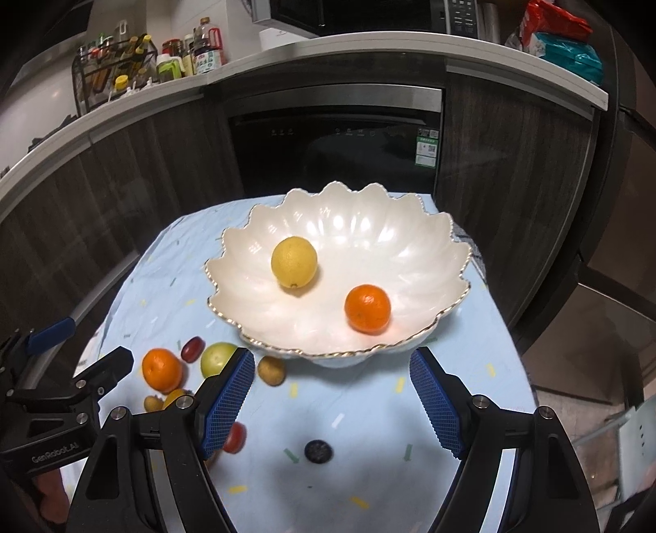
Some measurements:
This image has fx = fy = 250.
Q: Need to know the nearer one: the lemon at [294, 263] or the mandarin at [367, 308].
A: The mandarin.
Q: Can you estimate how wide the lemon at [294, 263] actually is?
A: ~51 mm.
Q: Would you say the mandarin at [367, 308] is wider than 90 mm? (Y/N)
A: N.
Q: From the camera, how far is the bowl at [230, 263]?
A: ~279 mm.
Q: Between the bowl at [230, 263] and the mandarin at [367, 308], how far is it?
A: ~168 mm.
